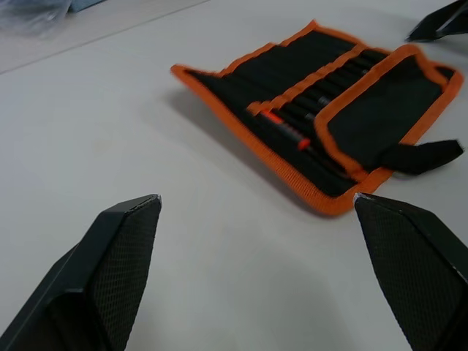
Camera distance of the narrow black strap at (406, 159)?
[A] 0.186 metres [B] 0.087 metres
A
